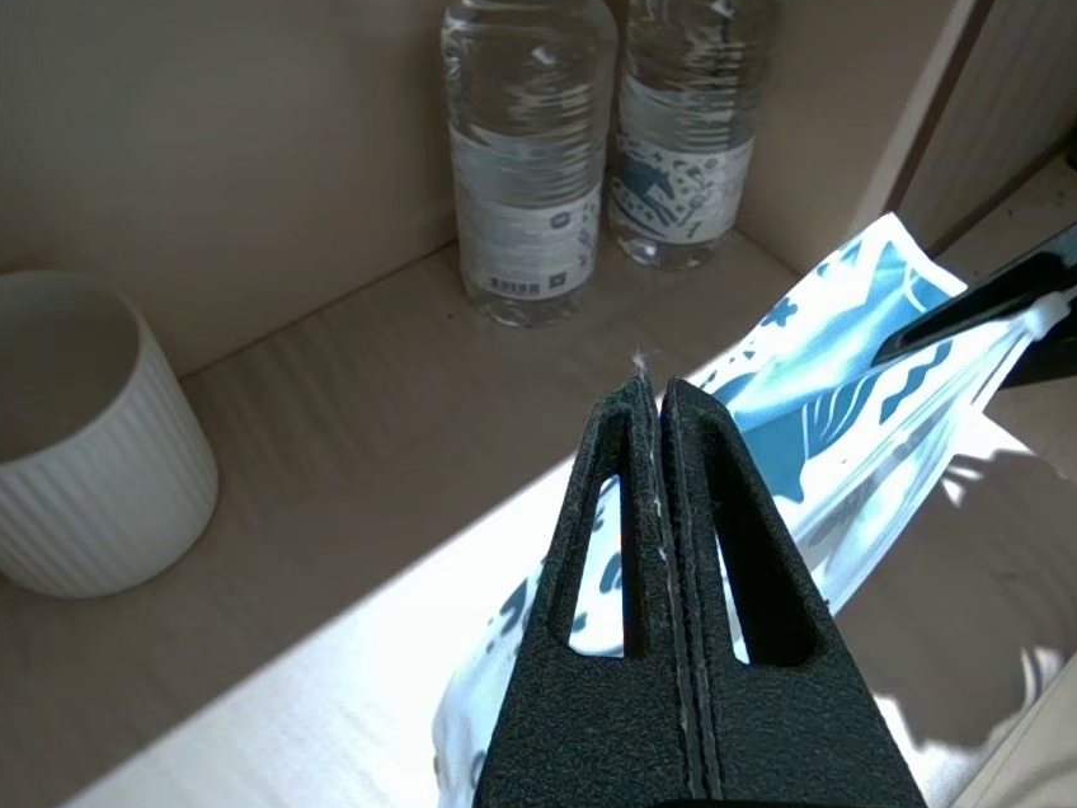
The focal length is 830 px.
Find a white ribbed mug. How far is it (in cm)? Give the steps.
Position in the image: (12, 435)
Edges: (4, 274), (15, 583)
Apparent size = √((15 − 4)² + (583 − 274)²) = 309 px
True size ≈ 11.4 cm
Distance = focal length × true size ÷ apparent size = 830 × 11.4 ÷ 309 = 30.6 cm
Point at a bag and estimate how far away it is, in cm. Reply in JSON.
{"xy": [849, 374], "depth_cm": 23.4}
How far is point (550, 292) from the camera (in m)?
0.407
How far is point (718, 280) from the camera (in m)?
0.459
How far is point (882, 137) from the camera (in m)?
0.378
